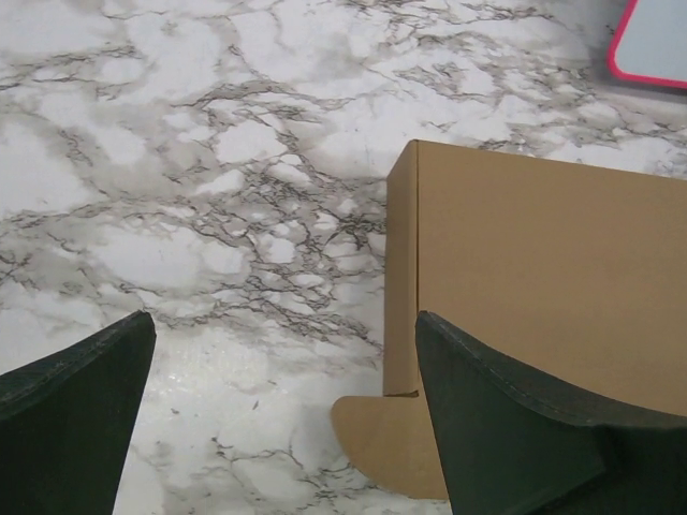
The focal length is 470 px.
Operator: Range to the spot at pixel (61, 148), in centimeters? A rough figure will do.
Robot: 35 cm.
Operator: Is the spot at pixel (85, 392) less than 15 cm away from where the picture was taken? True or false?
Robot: True.
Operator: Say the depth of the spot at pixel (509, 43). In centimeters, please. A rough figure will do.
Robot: 48 cm.
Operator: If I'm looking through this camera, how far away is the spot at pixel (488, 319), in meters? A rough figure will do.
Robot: 0.31 m.
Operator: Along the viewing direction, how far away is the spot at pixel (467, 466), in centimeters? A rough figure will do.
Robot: 11 cm.
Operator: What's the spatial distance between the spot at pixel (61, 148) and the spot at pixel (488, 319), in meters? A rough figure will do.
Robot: 0.34 m.
